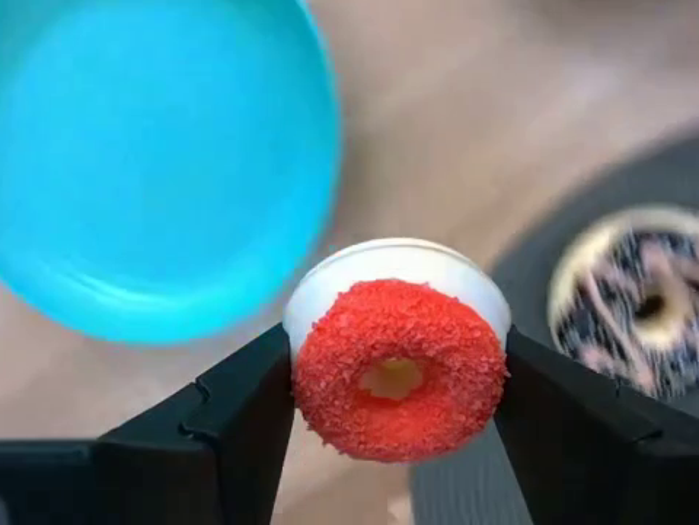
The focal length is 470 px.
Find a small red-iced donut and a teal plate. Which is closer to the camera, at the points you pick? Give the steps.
Small red-iced donut: pixel (395, 371), depth ≈ 8.8 cm
Teal plate: pixel (125, 161), depth ≈ 22.9 cm
Comparison: 8.8 < 22.9
Closer to the camera: small red-iced donut
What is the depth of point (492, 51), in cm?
20.6
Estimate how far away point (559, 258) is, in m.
0.223
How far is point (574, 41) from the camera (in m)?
0.202
